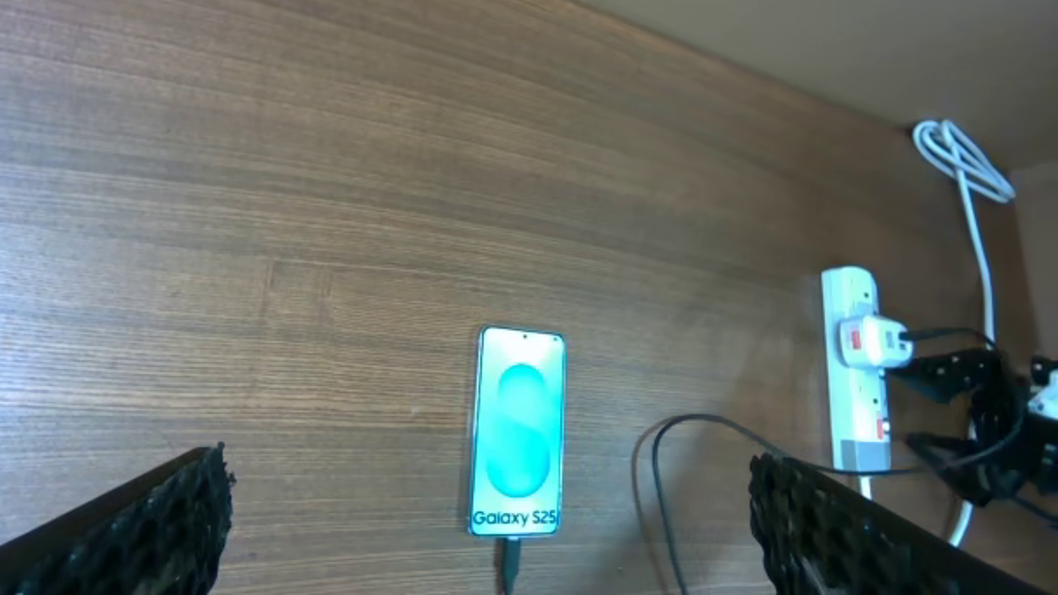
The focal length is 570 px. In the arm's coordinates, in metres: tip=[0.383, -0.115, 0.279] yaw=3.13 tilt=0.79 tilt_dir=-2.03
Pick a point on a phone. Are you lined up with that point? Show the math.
Phone: at (517, 430)
Where the gripper would land, going straight down: (311, 435)
Offset right in the picture ≈ 0.141 m
Offset up in the picture ≈ 0.005 m
Picture right, in the arm's axes = (cos(yaw), sin(yaw)) = (cos(3.13), sin(3.13)) = (-1.000, 0.012)
Picture up, in the arm's axes = (-sin(yaw), cos(yaw)) = (-0.012, -1.000)
Move = offset right × picture right + offset up × picture up = 0.141 × (-1.000, 0.012) + 0.005 × (-0.012, -1.000) = (-0.141, -0.003) m
Target = tip + move = (0.383, -0.115) + (-0.141, -0.003) = (0.242, -0.118) m
Distance to move = √((-0.141)² + (-0.003)²) = 0.141 m
Lined up (within 0.02 m)? 0.141 ≥ 0.02, so no
